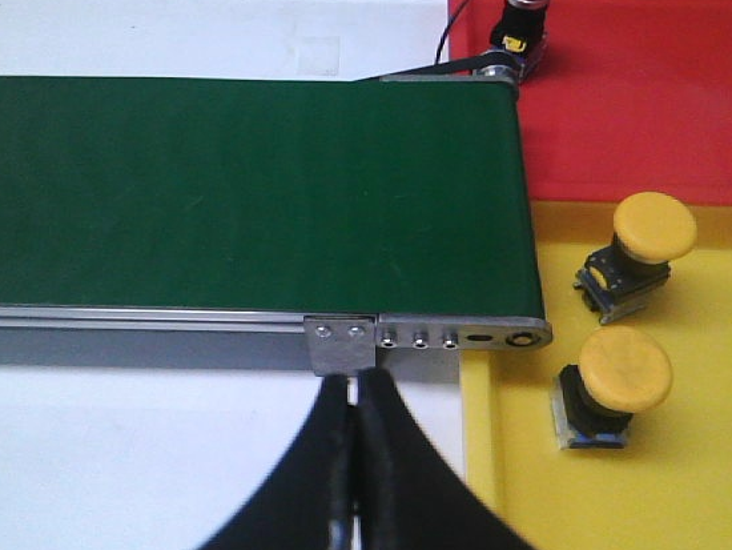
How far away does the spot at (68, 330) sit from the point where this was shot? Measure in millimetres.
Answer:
318 mm
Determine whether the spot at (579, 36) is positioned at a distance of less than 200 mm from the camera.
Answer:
no
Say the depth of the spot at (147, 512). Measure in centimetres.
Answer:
32.7 cm
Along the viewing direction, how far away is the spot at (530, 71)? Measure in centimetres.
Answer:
46.1 cm
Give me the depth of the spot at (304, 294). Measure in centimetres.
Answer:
30.6 cm
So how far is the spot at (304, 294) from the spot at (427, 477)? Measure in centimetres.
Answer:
22.8 cm
